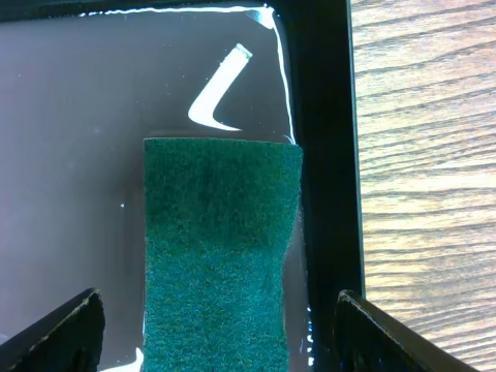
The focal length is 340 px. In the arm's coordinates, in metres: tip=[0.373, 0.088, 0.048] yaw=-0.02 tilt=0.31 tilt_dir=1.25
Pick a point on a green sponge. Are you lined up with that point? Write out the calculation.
Green sponge: pixel (221, 257)
Where the gripper would land: (211, 272)
Gap right in the picture ≈ 0.003 m
Gap up in the picture ≈ 0.005 m
Picture right, in the arm's axes = (cos(yaw), sin(yaw)) = (cos(-0.02), sin(-0.02)) = (1.000, -0.020)
Picture up, in the arm's axes = (-sin(yaw), cos(yaw)) = (0.020, 1.000)
Move = gap right · picture right + gap up · picture up = 0.003 · (1.000, -0.020) + 0.005 · (0.020, 1.000) = (0.003, 0.005) m
New position = tip + move = (0.373, 0.088) + (0.003, 0.005) = (0.376, 0.093) m
Distance to move = √(0.003² + 0.005²) = 0.006 m
Lined up (within 0.02 m)? 0.006 < 0.02, so yes
